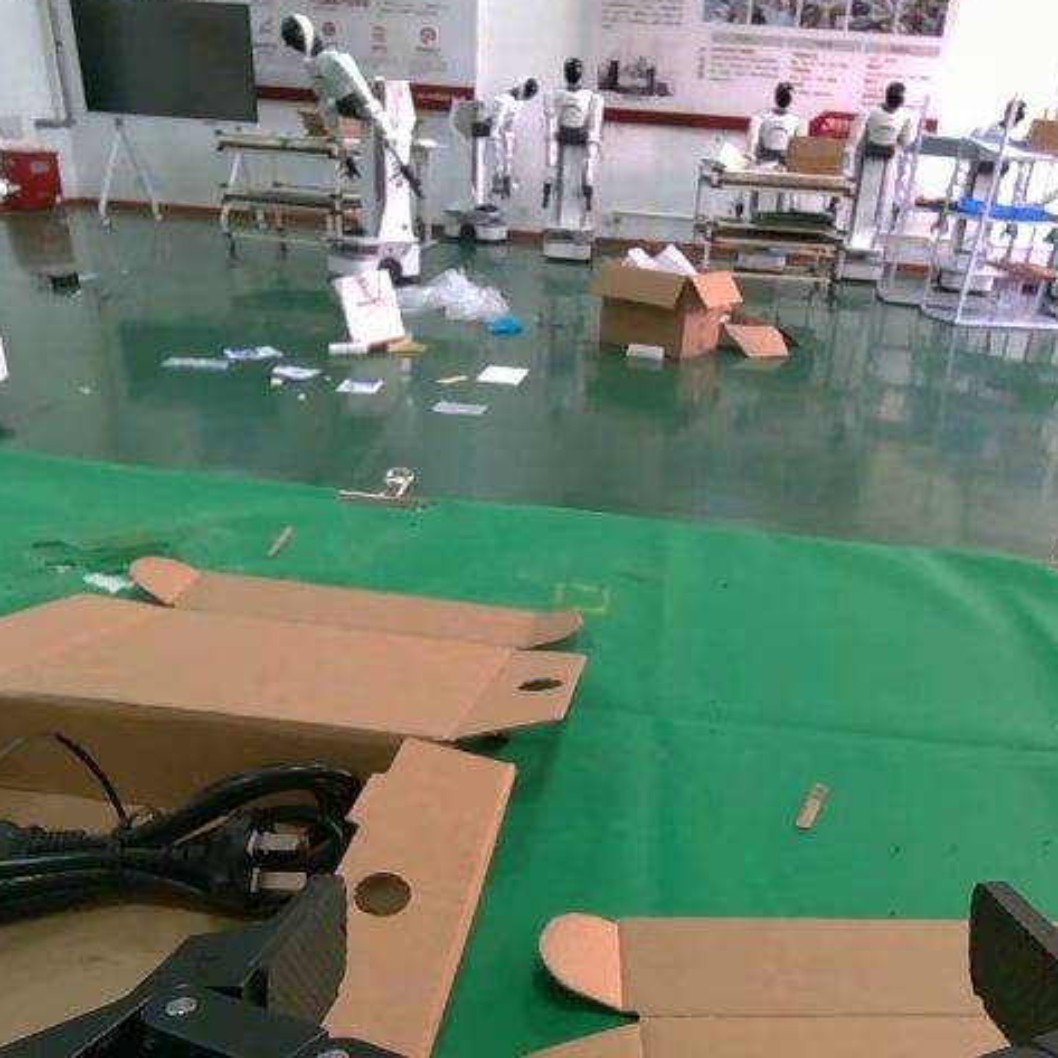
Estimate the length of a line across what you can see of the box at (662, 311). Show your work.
Physical span ~ 58.2 cm
Opposite edges: (602, 305), (722, 317)
Span in pixels = sqrt((722 - 602)**2 + (317 - 305)**2) = 121 px
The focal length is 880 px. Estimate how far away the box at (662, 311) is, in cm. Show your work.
Distance = focal length * physical span / span in pixels = 880 * 58.2 / 121 = 423.3 cm
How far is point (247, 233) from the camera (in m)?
5.931
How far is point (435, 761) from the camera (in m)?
0.372
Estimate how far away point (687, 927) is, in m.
0.371
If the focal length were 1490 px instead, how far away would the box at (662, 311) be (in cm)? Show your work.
Distance = focal length * physical span / span in pixels = 1490 * 58.2 / 121 = 716.7 cm
